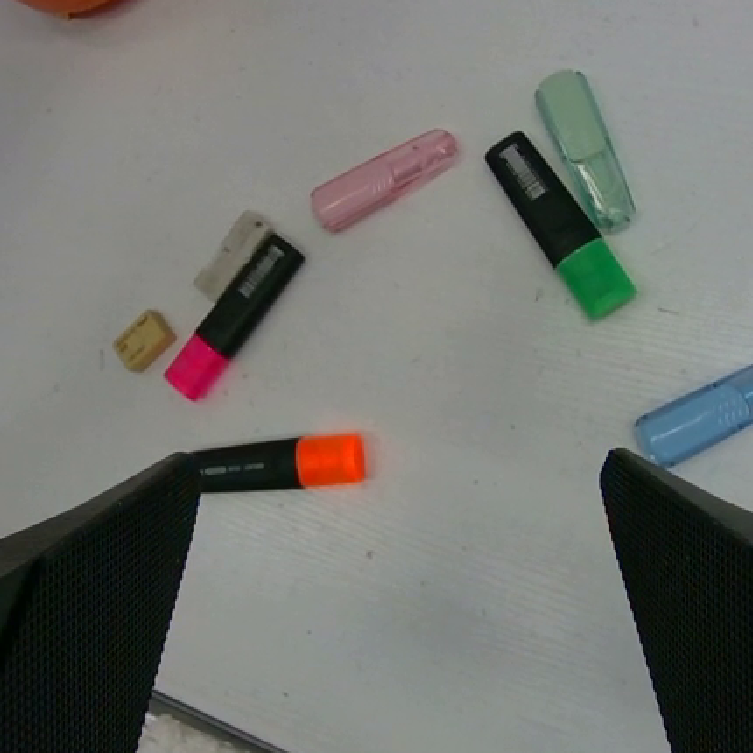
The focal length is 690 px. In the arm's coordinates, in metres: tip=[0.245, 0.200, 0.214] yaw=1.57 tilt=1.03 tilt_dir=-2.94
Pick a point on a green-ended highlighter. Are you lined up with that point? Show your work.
Green-ended highlighter: pixel (554, 218)
Spot straight below the gripper: (533, 455)
Error right in the image ≈ 0.014 m
Error up in the image ≈ 0.115 m
Image right, in the arm's axes = (cos(yaw), sin(yaw)) = (cos(1.57), sin(1.57)) = (0.001, 1.000)
Image up, in the arm's axes = (-sin(yaw), cos(yaw)) = (-1.000, 0.001)
Move = error right × image right + error up × image up = 0.014 × (0.001, 1.000) + 0.115 × (-1.000, 0.001) = (-0.115, 0.014) m
Target = tip + move = (0.245, 0.200) + (-0.115, 0.014) = (0.130, 0.214) m
Length of the move = √((-0.115)² + 0.014²) = 0.116 m
Lined up (within 0.02 m)? 0.116 ≥ 0.02, so no
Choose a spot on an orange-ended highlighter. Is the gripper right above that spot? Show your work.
Orange-ended highlighter: pixel (316, 459)
Spot straight below the gripper: (533, 455)
Error right in the image ≈ -0.110 m
Error up in the image ≈ -0.003 m
Image right, in the arm's axes = (cos(yaw), sin(yaw)) = (cos(1.57), sin(1.57)) = (0.001, 1.000)
Image up, in the arm's axes = (-sin(yaw), cos(yaw)) = (-1.000, 0.001)
Move = error right × image right + error up × image up = -0.110 × (0.001, 1.000) + (-0.003) × (-1.000, 0.001) = (0.003, -0.110) m
Target = tip + move = (0.245, 0.200) + (0.003, -0.110) = (0.248, 0.090) m
Length of the move = √(0.003² + (-0.110)²) = 0.110 m
Lined up (within 0.02 m)? 0.110 ≥ 0.02, so no
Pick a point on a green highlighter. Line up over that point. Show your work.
Green highlighter: pixel (564, 100)
Spot straight below the gripper: (533, 455)
Error right in the image ≈ 0.021 m
Error up in the image ≈ 0.176 m
Image right, in the arm's axes = (cos(yaw), sin(yaw)) = (cos(1.57), sin(1.57)) = (0.001, 1.000)
Image up, in the arm's axes = (-sin(yaw), cos(yaw)) = (-1.000, 0.001)
Move = error right × image right + error up × image up = 0.021 × (0.001, 1.000) + 0.176 × (-1.000, 0.001) = (-0.176, 0.021) m
Target = tip + move = (0.245, 0.200) + (-0.176, 0.021) = (0.069, 0.221) m
Length of the move = √((-0.176)² + 0.021²) = 0.177 m
Already lined up (within 0.02 m)? 0.177 ≥ 0.02, so no
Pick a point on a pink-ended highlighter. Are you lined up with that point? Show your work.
Pink-ended highlighter: pixel (405, 167)
Spot straight below the gripper: (533, 455)
Error right in the image ≈ -0.064 m
Error up in the image ≈ 0.152 m
Image right, in the arm's axes = (cos(yaw), sin(yaw)) = (cos(1.57), sin(1.57)) = (0.001, 1.000)
Image up, in the arm's axes = (-sin(yaw), cos(yaw)) = (-1.000, 0.001)
Move = error right × image right + error up × image up = -0.064 × (0.001, 1.000) + 0.152 × (-1.000, 0.001) = (-0.152, -0.064) m
Target = tip + move = (0.245, 0.200) + (-0.152, -0.064) = (0.093, 0.136) m
Length of the move = √((-0.152)² + (-0.064)²) = 0.165 m
Lined up (within 0.02 m)? 0.165 ≥ 0.02, so no
